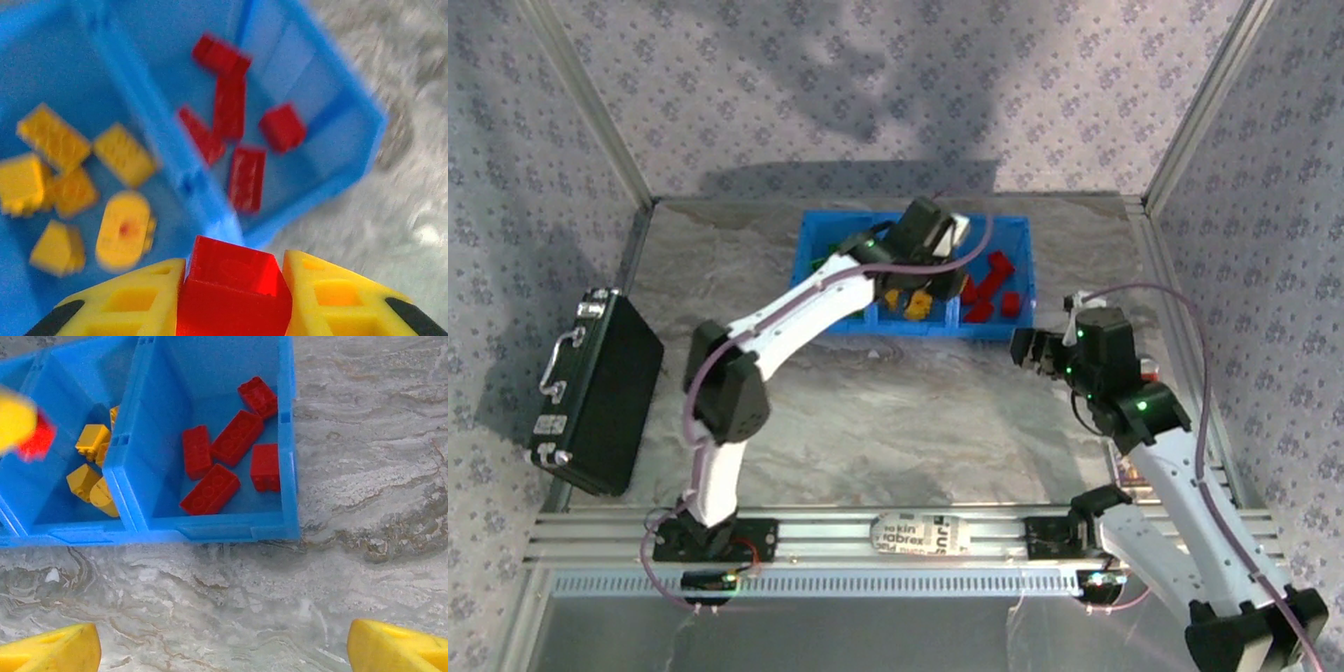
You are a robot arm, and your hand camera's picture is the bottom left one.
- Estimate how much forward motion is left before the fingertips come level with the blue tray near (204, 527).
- Still 18.1 centimeters.
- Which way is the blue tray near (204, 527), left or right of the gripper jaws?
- It's left for the blue tray near (204, 527).
